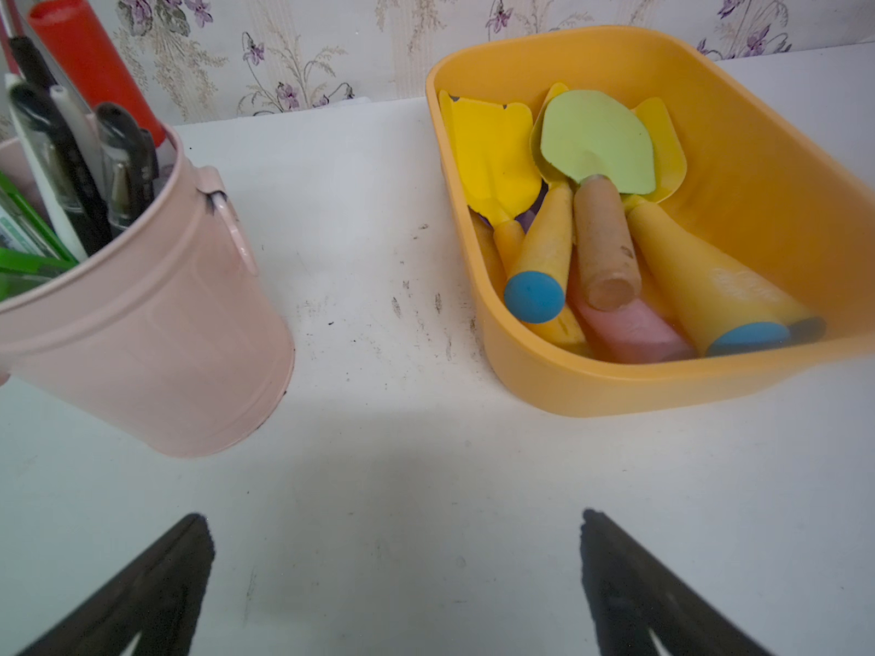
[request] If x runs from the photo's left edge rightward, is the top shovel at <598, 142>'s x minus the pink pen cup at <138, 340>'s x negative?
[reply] No
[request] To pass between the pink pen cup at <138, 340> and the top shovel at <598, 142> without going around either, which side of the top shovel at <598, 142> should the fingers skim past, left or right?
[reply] Left
